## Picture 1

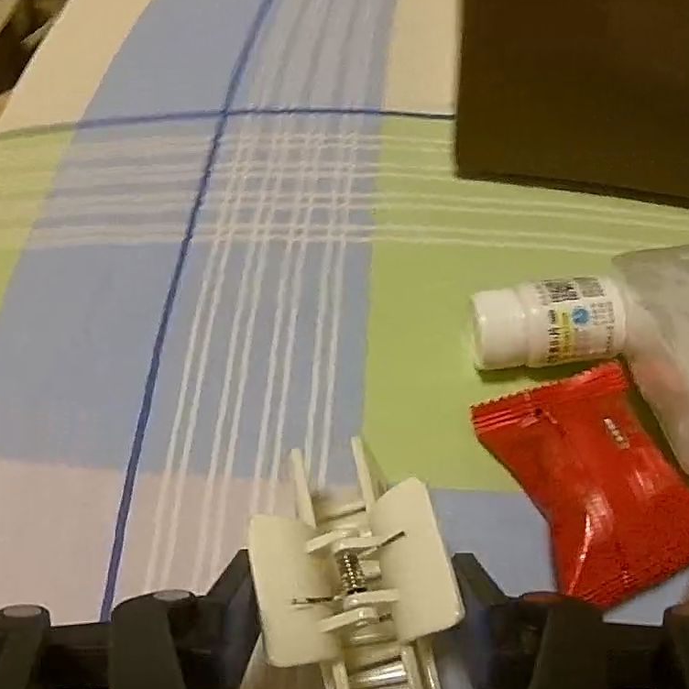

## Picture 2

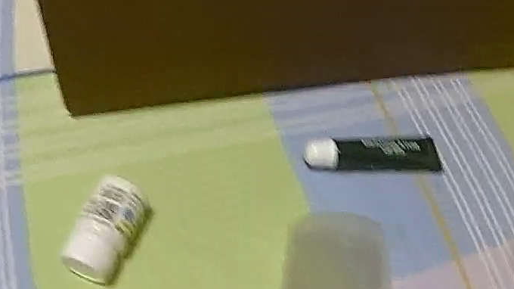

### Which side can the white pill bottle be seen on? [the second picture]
left

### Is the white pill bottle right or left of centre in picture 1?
right

